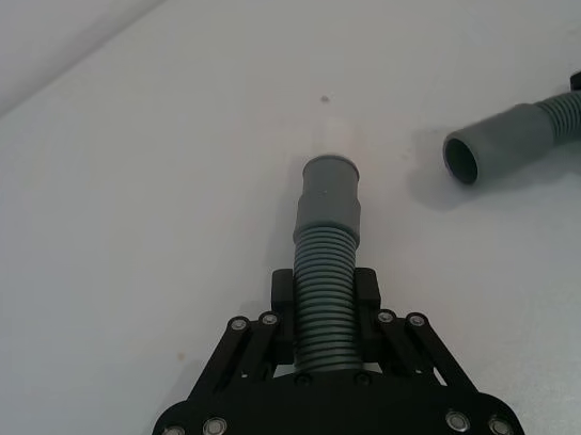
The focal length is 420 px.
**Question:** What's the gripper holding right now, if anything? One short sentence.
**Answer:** It's holding a grey hose between its black fingers.

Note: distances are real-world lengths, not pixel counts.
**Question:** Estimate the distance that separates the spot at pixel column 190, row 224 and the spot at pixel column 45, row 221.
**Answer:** 2.0 in

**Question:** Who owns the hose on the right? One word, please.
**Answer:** Unknown

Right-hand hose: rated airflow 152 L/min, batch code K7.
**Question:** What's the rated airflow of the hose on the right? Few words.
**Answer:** 152 L/min

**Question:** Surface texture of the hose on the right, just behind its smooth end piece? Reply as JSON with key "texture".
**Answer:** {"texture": "ribbed"}

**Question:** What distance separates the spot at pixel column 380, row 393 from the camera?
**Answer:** 3.8 in

